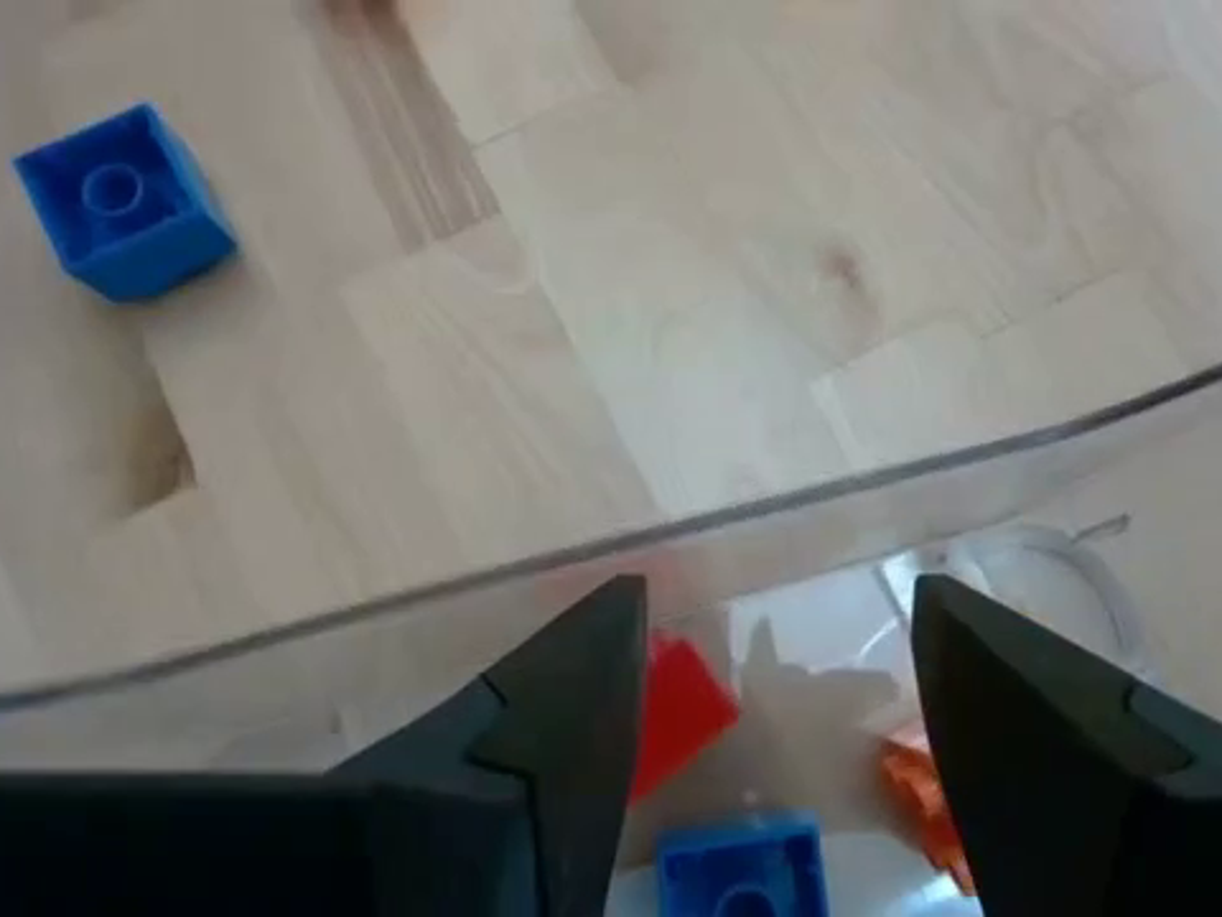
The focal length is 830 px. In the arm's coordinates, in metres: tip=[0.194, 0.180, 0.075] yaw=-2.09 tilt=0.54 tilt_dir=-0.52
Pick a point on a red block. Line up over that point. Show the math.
Red block: pixel (688, 711)
Where the gripper would land: (748, 609)
Gap right in the picture ~ -0.013 m
Gap up in the picture ~ -0.021 m
Picture right, in the arm's axes = (cos(yaw), sin(yaw)) = (cos(-2.09), sin(-2.09)) = (-0.496, -0.868)
Picture up, in the arm's axes = (-sin(yaw), cos(yaw)) = (0.868, -0.496)
Move = gap right * picture right + gap up * picture up = -0.013 * (-0.496, -0.868) + (-0.021) * (0.868, -0.496) = (-0.012, 0.022) m
Target = tip + move = (0.194, 0.180) + (-0.012, 0.022) = (0.182, 0.202) m
Length of the move = sqrt((-0.012)**2 + 0.022**2) = 0.025 m
Lined up before the move (within 0.02 m)? 0.025 >= 0.02, so no
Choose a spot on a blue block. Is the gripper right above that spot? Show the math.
Blue block: pixel (123, 202)
Where the gripper would land: (748, 609)
Gap right in the picture ~ -0.147 m
Gap up in the picture ~ 0.094 m
Picture right, in the arm's axes = (cos(yaw), sin(yaw)) = (cos(-2.09), sin(-2.09)) = (-0.496, -0.868)
Picture up, in the arm's axes = (-sin(yaw), cos(yaw)) = (0.868, -0.496)
Move = gap right * picture right + gap up * picture up = -0.147 * (-0.496, -0.868) + 0.094 * (0.868, -0.496) = (0.155, 0.081) m
Target = tip + move = (0.194, 0.180) + (0.155, 0.081) = (0.349, 0.261) m
Length of the move = sqrt(0.155**2 + 0.081**2) = 0.175 m
Lined up (within 0.02 m)? 0.175 >= 0.02, so no
